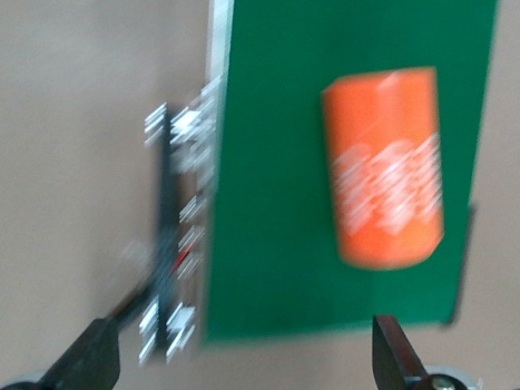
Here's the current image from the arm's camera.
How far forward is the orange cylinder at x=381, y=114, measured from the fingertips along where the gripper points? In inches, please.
Looks like 1.5in.

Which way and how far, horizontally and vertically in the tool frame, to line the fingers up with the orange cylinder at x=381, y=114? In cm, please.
Move 5.8cm right and 8.1cm up.

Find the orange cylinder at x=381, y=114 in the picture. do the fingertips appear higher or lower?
In the picture, the fingertips appear lower than the orange cylinder at x=381, y=114.

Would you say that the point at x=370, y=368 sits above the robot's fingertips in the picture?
No.

